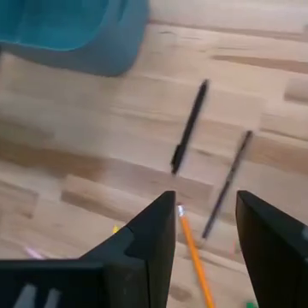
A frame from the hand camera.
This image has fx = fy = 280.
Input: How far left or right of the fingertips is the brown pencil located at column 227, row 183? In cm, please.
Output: Right by 4.9 cm
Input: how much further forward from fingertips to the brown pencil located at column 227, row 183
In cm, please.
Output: Around 24.5 cm
